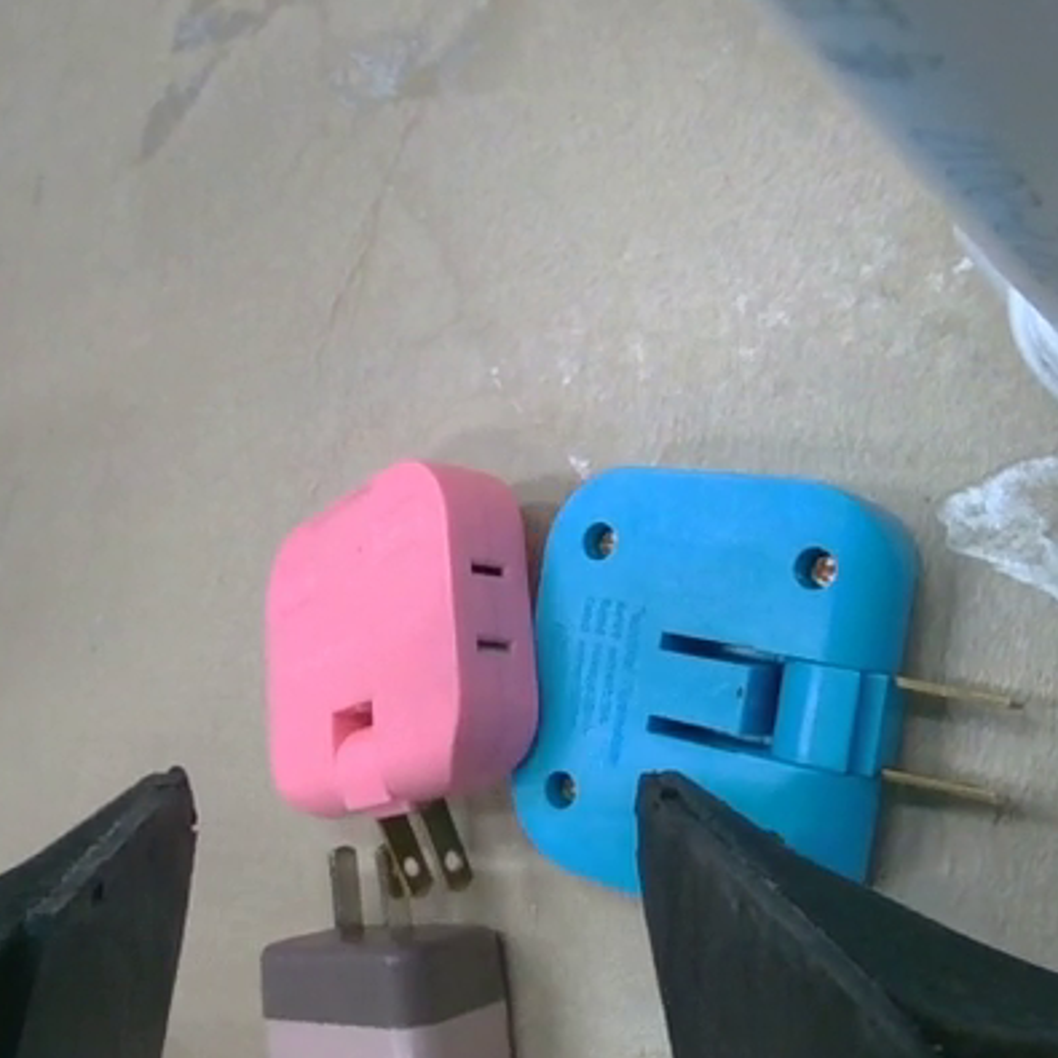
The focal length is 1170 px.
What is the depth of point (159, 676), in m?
0.286
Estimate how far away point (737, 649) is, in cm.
17.0
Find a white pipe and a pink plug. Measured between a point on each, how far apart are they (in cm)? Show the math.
White pipe: pixel (1013, 20), depth: about 5.3 cm
Pink plug: pixel (397, 582), depth: about 19.6 cm
Offset across the image: about 4.1 cm
Depth offset = 19.6 - 5.3 = 14.3 cm
Straight-line distance = sqrt(offset across the image^2 + depth offset^2) = sqrt(4.1^2 + 14.3^2) = 14.9 cm
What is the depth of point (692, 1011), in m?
0.139
